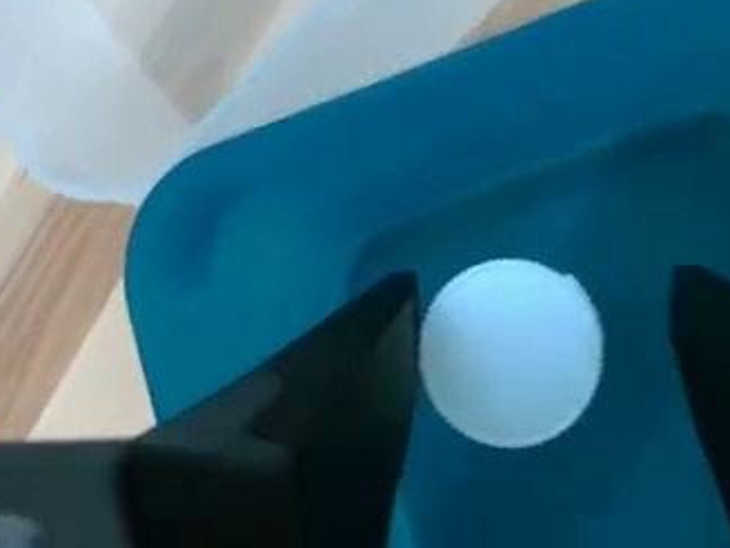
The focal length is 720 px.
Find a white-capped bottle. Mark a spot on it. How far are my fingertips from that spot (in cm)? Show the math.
Where the fingertips would meet: pixel (541, 300), depth ≈ 11.0 cm
White-capped bottle: pixel (513, 350), depth ≈ 9.6 cm
Forward = object depth - fingertip depth = 9.6 - 11.0 = -1.4 cm
Right of the fingertips ≈ -0.5 cm
Down from the fingertips ≈ 0.4 cm
Straight-line distance = √(forward² + right² + down²) = √((-1.4)² + (-0.5)² + 0.4²) = 1.5 cm
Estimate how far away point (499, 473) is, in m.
0.160
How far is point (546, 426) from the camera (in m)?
0.096
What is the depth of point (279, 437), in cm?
5.9
